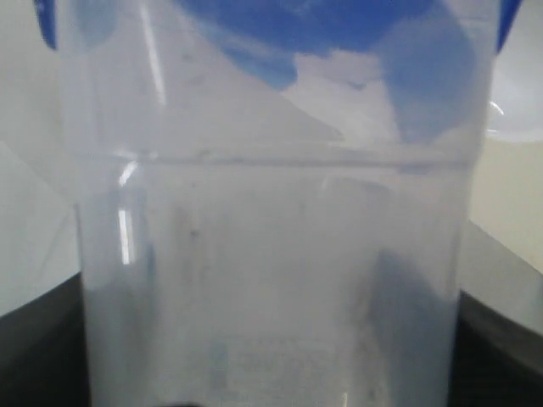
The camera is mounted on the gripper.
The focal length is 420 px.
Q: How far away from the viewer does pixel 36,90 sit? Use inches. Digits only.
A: 12.4
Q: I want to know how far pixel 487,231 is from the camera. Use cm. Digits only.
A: 32.0
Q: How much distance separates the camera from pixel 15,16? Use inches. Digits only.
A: 12.5
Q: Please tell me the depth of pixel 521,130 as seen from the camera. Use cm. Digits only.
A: 21.2
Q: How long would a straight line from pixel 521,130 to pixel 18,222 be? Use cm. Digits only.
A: 32.2
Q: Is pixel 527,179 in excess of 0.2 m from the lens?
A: yes
